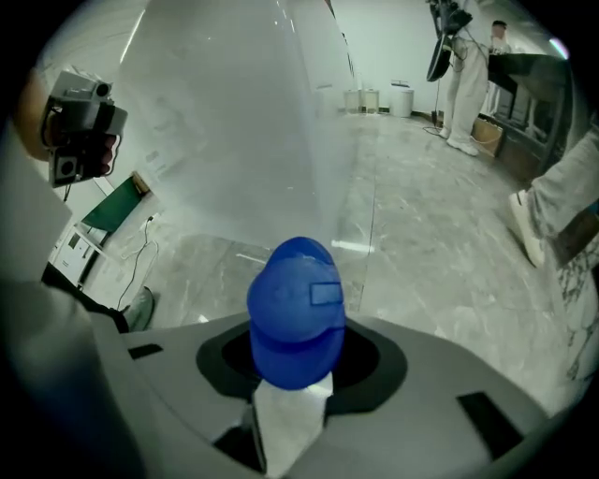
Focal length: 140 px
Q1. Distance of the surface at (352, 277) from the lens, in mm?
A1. 305 millimeters

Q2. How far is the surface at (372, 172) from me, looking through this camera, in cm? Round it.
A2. 54 centimeters

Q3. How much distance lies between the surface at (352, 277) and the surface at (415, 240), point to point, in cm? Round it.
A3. 20 centimeters

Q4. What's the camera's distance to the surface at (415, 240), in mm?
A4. 318 millimeters

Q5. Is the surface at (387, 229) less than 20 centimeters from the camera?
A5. no

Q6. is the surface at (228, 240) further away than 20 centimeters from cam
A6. yes

